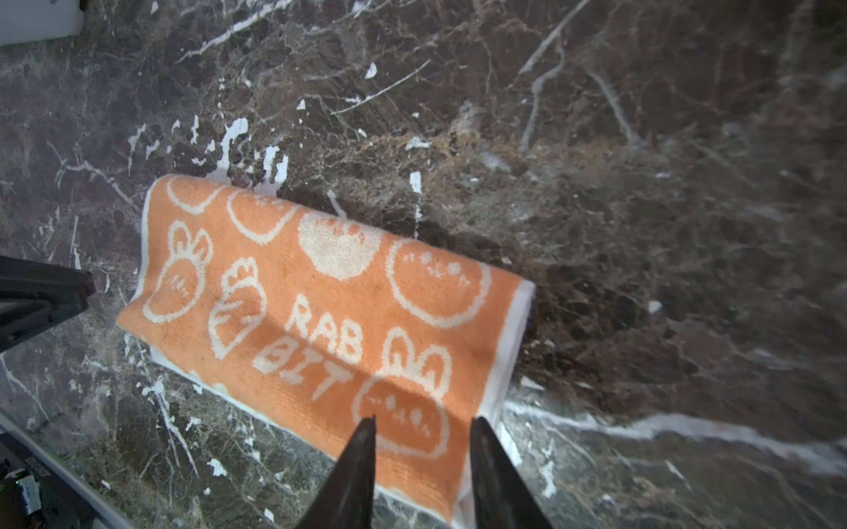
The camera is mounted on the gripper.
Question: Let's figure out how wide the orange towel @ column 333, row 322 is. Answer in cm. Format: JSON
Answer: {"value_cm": 10.5}

